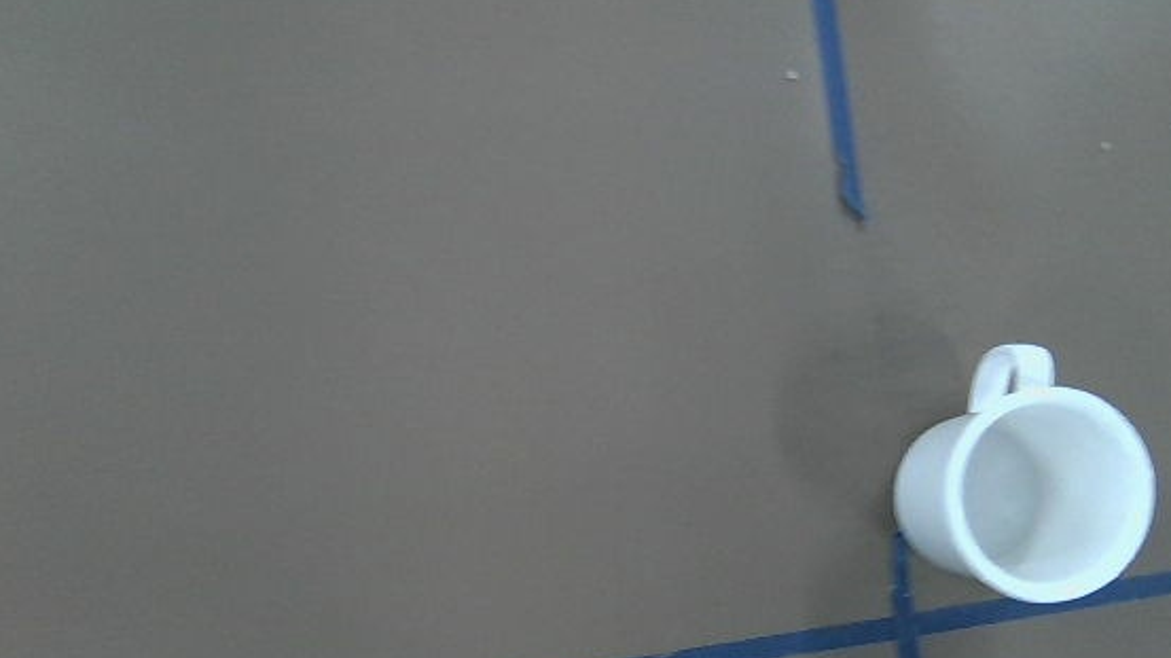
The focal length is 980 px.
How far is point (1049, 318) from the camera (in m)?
0.427
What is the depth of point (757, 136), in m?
0.421
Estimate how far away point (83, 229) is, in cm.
39.5
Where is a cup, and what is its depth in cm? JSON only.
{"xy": [1023, 496], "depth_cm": 41.3}
